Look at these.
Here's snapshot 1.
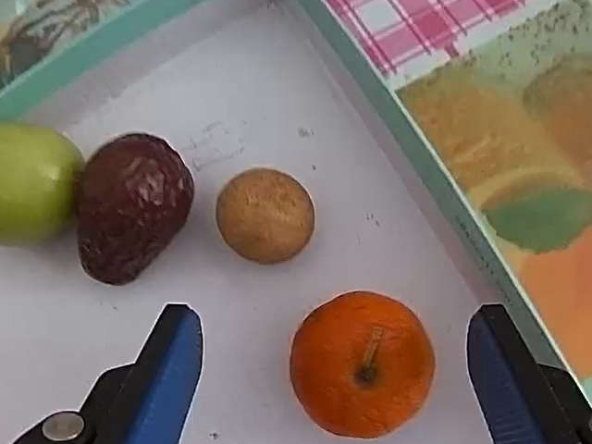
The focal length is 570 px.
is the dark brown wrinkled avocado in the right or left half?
left
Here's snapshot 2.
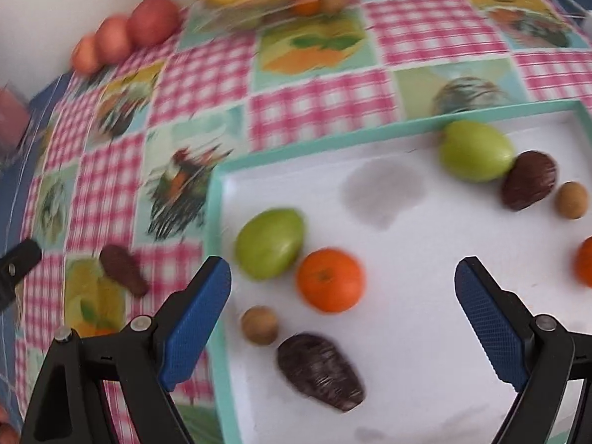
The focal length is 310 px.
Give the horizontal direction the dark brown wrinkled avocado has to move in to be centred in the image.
left
